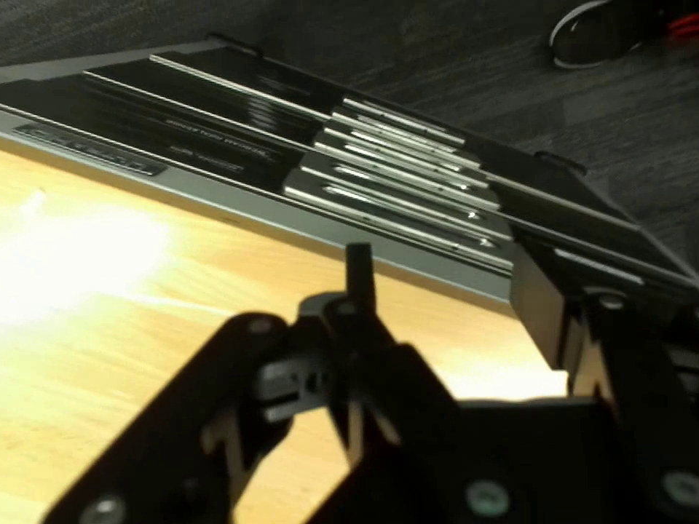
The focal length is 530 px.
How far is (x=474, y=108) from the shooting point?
3.743ft

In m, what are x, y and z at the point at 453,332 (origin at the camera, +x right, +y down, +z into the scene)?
(0.073, 0.049, 0.372)

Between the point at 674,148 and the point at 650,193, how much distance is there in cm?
10.3

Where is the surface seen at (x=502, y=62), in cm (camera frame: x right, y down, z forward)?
(31.9, -41.6, 110.2)

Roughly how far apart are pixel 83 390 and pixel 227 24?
0.956 m

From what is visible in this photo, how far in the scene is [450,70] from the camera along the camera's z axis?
44.11 inches

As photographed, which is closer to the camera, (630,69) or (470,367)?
(470,367)

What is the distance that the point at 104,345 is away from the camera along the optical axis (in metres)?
0.387

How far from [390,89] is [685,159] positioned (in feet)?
2.143

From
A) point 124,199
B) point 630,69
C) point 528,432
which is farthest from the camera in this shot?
point 630,69

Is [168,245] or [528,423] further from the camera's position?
[168,245]

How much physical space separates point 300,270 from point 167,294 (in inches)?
3.74

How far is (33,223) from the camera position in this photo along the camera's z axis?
36.1cm

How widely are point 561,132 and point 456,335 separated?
916 millimetres

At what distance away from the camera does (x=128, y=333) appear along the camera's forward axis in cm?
38.1

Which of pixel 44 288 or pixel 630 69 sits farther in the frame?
pixel 630 69

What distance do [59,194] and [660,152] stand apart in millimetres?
1170

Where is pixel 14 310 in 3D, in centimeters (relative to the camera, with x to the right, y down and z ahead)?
(-23.4, 3.4, 38.5)

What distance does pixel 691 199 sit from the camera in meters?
1.154

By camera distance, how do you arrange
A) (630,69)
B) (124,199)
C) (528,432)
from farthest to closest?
(630,69) → (124,199) → (528,432)

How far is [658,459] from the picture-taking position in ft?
0.235

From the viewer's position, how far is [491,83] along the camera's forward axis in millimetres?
1119

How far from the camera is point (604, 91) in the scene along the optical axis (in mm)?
1097
